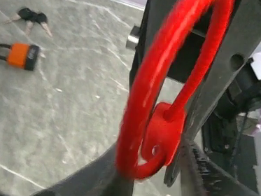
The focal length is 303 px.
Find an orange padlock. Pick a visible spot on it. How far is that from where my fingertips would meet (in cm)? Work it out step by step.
Where the fingertips would meet: pixel (158, 139), depth ≈ 14.9 cm
Orange padlock: pixel (20, 56), depth ≈ 50.1 cm
Forward = object depth - fingertip depth = 50.1 - 14.9 = 35.2 cm
Right of the fingertips ≈ -24.5 cm
Down from the fingertips ≈ -9.6 cm
Straight-line distance = √(forward² + right² + down²) = √(35.2² + (-24.5)² + (-9.6)²) = 43.9 cm
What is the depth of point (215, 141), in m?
0.603
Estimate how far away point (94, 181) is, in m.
0.086
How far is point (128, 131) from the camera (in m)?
0.083
